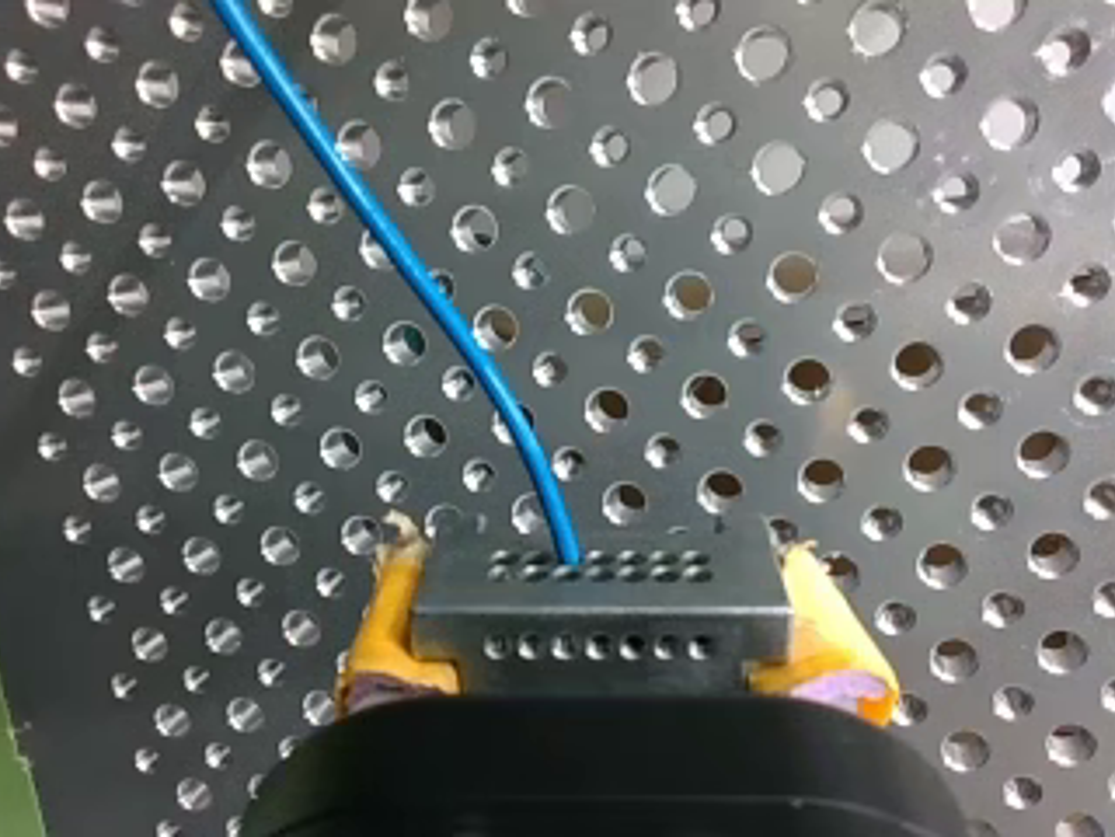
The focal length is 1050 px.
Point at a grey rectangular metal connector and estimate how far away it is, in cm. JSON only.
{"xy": [653, 619], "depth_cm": 11.2}
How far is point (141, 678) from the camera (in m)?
0.253
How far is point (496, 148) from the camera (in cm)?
20.4
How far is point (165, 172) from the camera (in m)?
0.220
